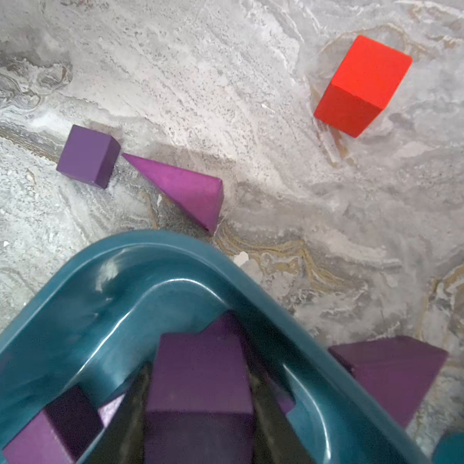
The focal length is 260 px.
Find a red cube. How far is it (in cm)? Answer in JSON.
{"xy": [374, 66], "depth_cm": 13.0}
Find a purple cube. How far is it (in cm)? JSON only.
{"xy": [90, 152], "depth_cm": 16.2}
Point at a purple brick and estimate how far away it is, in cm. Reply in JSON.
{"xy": [54, 439], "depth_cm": 12.3}
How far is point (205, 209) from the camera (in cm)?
13.3
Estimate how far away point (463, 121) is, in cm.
14.7
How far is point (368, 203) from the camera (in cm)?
14.8
